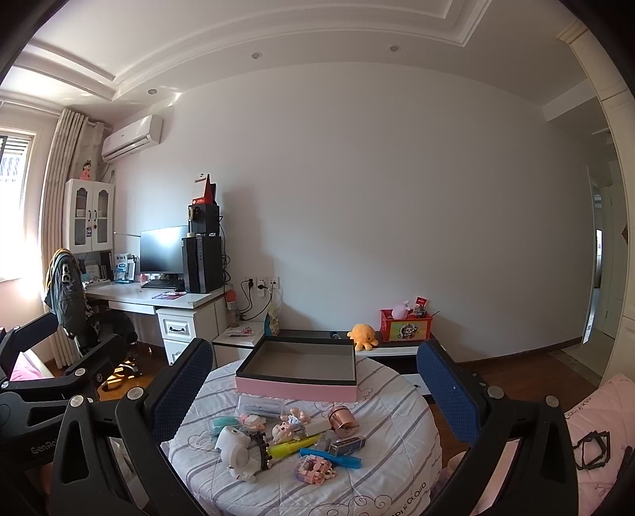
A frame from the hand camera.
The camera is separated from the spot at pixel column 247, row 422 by 39 cm.
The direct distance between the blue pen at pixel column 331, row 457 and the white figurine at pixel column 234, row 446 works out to 16 cm.
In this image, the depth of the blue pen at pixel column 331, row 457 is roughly 31 cm.
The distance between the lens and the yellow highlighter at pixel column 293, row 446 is 35 cm.
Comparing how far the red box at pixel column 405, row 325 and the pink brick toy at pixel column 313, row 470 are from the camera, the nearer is the pink brick toy.
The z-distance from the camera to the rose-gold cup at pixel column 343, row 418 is 39 cm.
